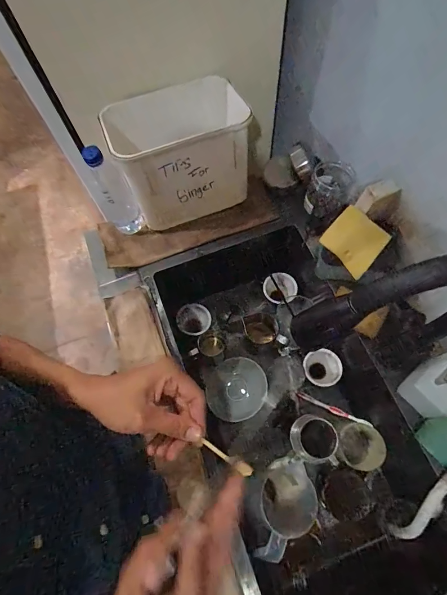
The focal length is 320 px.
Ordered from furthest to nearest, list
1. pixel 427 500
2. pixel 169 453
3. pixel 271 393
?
pixel 271 393
pixel 427 500
pixel 169 453

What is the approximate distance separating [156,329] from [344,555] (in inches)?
22.77

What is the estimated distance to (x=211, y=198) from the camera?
0.706 m

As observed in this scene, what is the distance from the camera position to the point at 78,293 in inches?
65.56

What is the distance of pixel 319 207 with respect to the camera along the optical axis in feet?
2.350

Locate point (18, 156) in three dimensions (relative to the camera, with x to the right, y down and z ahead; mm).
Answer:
(-1302, -898, 2043)

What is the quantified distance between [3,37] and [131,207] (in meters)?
0.330

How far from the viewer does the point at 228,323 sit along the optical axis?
835mm

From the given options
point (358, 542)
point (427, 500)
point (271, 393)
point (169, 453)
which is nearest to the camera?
point (169, 453)

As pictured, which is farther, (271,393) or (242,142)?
(271,393)

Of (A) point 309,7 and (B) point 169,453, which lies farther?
(A) point 309,7

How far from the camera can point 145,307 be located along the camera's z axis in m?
0.678

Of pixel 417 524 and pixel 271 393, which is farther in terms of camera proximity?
pixel 271 393

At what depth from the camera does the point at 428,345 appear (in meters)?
0.569

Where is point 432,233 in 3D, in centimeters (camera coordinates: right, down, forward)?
(35.7, -10.9, 55.1)

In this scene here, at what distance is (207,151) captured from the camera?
595mm

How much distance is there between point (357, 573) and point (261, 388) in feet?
1.270

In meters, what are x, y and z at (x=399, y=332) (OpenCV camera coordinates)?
(0.328, 0.066, 0.601)

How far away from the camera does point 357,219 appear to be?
59.5 cm

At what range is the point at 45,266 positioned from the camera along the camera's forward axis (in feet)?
5.581

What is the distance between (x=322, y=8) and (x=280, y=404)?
82.0cm

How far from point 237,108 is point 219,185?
0.591ft

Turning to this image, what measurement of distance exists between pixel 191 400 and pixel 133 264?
1.464ft
